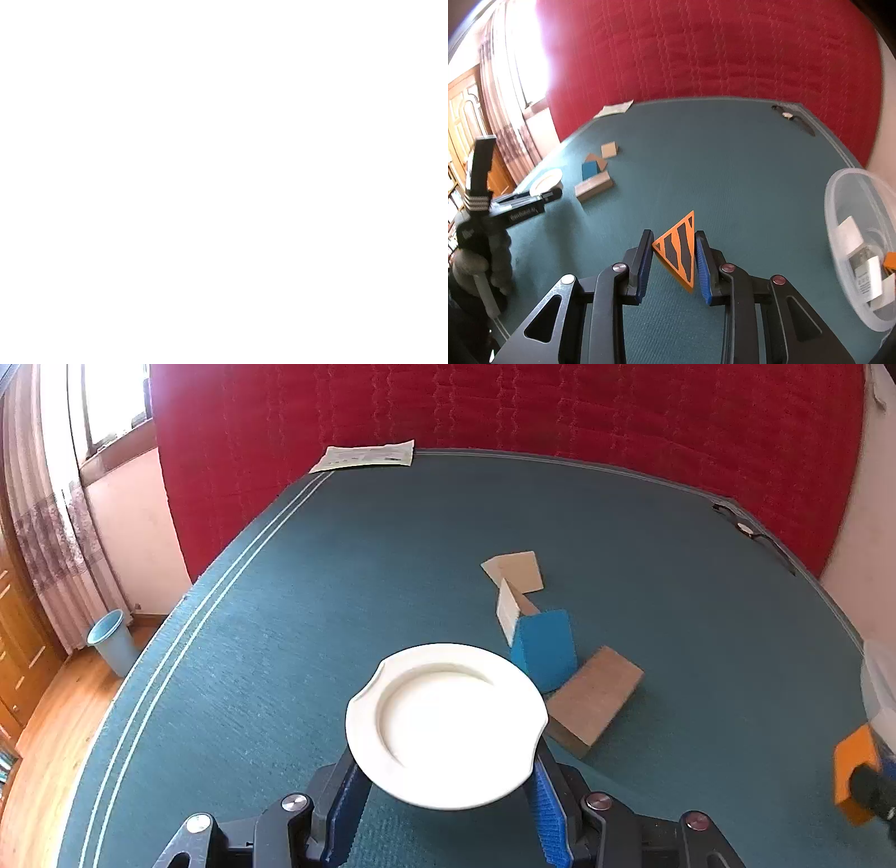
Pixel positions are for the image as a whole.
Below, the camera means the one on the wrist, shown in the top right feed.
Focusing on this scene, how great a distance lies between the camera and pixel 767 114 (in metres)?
0.369

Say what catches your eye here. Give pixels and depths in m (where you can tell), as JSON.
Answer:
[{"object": "clear bowl", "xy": [840, 252]}, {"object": "orange triangular block", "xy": [679, 252], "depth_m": 0.111}, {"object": "teal counter", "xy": [728, 168], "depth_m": 0.235}]

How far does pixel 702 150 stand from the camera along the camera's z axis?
279mm

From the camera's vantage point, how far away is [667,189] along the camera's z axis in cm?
22.3

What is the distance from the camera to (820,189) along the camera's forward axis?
0.174m

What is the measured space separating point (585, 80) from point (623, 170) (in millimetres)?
647

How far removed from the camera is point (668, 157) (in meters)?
0.279

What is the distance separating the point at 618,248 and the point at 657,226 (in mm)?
47

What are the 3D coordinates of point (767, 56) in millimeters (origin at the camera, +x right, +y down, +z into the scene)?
(316, -441, 378)

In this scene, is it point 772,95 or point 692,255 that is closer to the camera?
point 692,255

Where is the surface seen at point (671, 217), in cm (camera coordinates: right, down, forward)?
(-0.1, 3.1, 18.9)

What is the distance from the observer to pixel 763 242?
0.146 m

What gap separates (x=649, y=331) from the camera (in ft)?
0.339

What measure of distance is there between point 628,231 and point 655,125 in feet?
0.957

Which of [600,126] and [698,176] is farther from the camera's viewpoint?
[600,126]

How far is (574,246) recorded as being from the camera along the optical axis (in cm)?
17.5

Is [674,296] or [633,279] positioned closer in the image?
[633,279]

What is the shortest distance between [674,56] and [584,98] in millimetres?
463
